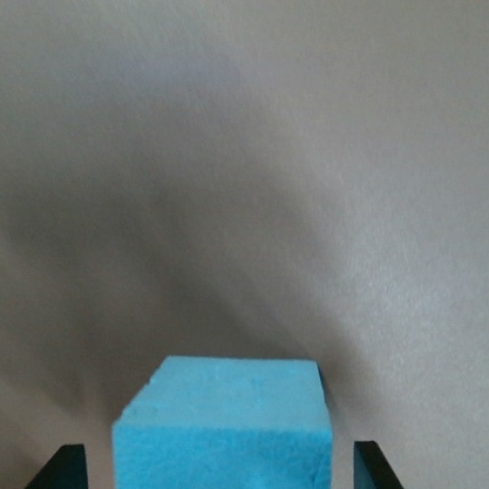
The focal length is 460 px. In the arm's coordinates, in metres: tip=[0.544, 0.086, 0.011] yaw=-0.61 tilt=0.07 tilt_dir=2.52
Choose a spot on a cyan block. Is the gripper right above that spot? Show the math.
Cyan block: pixel (223, 440)
Where the gripper would land: (221, 448)
Gap right in the picture ≈ 0.007 m
Gap up in the picture ≈ 0.026 m
Picture right, in the arm's axes = (cos(yaw), sin(yaw)) = (cos(-0.61), sin(-0.61)) = (0.820, -0.573)
Picture up, in the arm's axes = (-sin(yaw), cos(yaw)) = (0.573, 0.820)
Move = gap right * picture right + gap up * picture up = 0.007 * (0.820, -0.573) + 0.026 * (0.573, 0.820) = (0.021, 0.017) m
New position = tip + move = (0.544, 0.086) + (0.021, 0.017) = (0.565, 0.103) m
Length of the move = sqrt(0.021^2 + 0.017^2) = 0.027 m
Lined up (within 0.02 m)? 0.027 >= 0.02, so no
